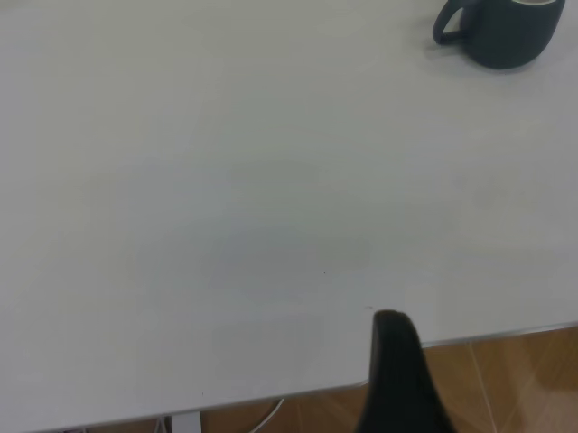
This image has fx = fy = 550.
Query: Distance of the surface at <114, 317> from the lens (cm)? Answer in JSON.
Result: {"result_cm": 46.8}
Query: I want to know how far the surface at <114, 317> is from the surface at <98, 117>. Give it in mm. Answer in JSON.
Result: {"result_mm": 209}
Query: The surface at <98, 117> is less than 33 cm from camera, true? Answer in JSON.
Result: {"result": false}
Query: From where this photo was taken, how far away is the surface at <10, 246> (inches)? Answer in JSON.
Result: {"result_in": 19.5}
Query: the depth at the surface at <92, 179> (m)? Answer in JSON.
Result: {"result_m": 0.525}
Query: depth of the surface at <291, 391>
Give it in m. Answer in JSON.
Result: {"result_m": 0.441}
